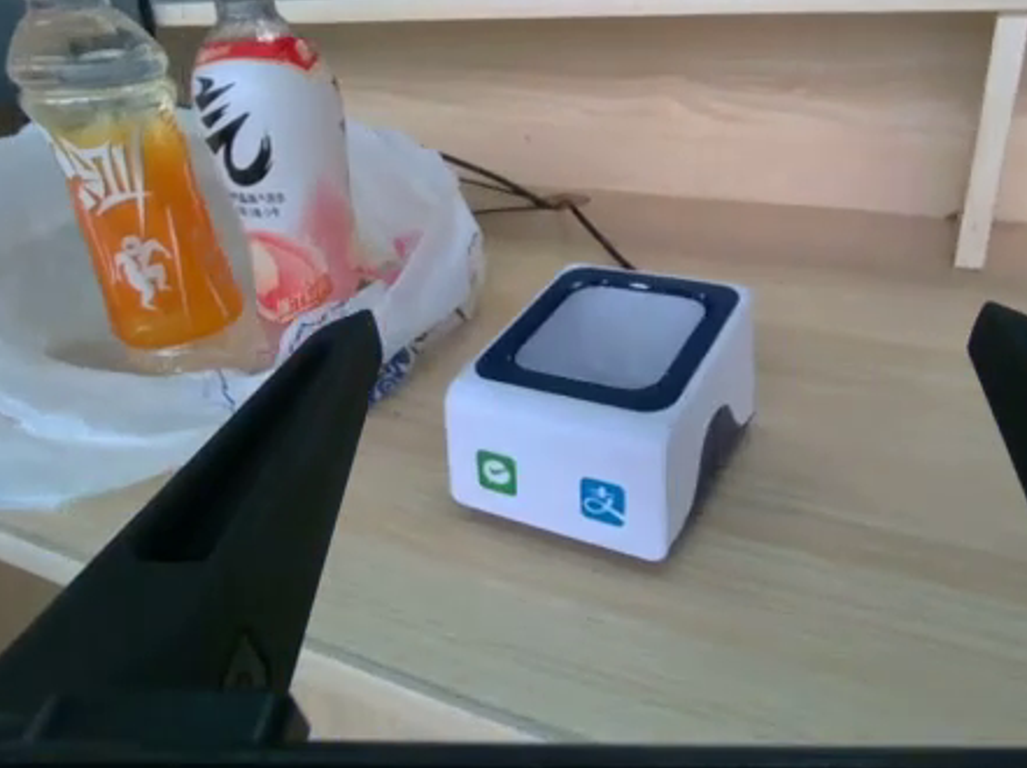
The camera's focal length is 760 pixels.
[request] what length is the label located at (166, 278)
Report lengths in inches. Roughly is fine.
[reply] 5 inches
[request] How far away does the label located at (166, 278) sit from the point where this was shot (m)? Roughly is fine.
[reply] 0.42 metres
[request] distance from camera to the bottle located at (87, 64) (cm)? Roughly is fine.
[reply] 36 centimetres
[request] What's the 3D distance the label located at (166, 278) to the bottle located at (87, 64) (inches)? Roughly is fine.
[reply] 4 inches
